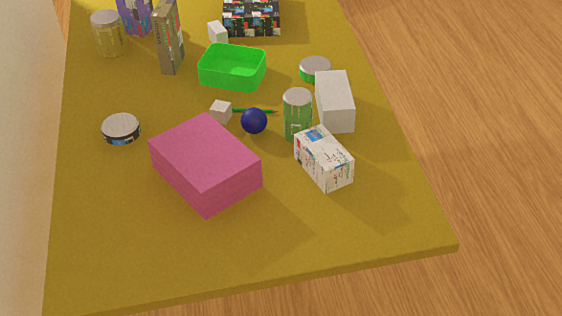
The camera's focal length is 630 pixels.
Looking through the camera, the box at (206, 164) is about 1.3 m away.
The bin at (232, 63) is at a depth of 1.7 m.
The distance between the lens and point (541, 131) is 2.7 m.
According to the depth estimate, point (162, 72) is 1.7 m from the camera.
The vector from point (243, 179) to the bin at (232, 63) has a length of 0.5 m.
